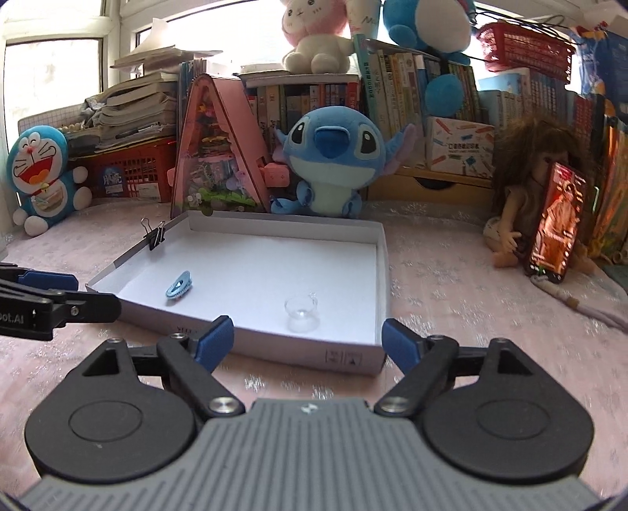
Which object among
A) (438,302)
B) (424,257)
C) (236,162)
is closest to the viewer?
(438,302)

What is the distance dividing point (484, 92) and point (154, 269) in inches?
24.44

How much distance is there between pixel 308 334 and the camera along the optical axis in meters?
0.25

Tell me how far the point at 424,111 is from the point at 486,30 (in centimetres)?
24.9

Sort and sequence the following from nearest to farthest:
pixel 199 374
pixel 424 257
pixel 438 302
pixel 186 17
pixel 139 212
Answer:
1. pixel 199 374
2. pixel 438 302
3. pixel 424 257
4. pixel 139 212
5. pixel 186 17

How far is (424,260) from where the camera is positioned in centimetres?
36.5

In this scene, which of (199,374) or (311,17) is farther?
(311,17)

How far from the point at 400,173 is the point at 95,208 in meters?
0.65

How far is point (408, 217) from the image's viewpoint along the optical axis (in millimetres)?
460

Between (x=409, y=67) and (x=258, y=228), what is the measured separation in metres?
0.40

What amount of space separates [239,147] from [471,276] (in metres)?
0.36

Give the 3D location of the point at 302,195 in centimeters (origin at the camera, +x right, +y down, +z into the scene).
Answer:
(-1.0, -7.7, 41.2)

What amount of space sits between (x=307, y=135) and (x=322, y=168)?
0.163 feet

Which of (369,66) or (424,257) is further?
(369,66)

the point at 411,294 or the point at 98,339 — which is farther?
the point at 411,294

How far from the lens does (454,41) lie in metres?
0.41

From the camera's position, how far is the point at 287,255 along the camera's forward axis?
1.227 feet

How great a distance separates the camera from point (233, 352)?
225 millimetres

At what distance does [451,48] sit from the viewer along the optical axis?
1.391 ft

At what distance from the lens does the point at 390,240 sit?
16.33 inches

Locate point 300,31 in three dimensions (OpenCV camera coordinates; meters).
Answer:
(-0.020, -0.451, 0.480)

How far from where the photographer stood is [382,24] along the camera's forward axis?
44.6 cm

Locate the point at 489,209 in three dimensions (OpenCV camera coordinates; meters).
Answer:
(0.319, -0.073, 0.449)
